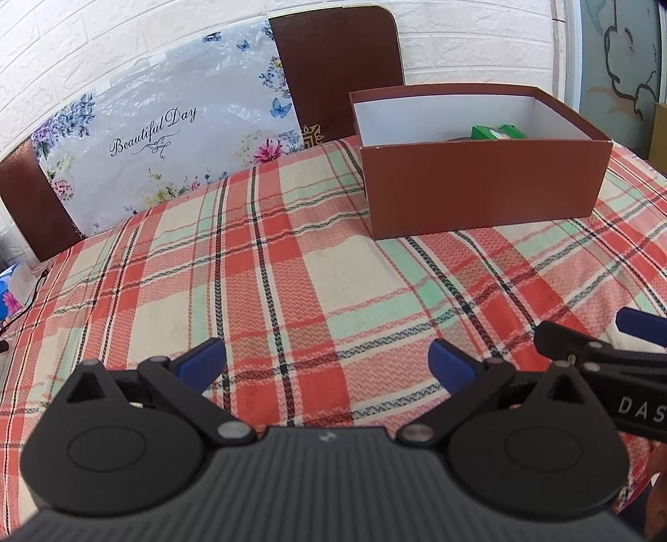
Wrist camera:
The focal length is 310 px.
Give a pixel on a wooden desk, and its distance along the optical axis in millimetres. I don't see the wooden desk anywhere in the frame.
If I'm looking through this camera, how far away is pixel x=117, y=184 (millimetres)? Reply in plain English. In camera coordinates, pixel x=117, y=184 has a depth of 446 mm.
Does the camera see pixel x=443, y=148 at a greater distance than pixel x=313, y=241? no
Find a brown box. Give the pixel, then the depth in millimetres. x=483, y=187, 252 mm
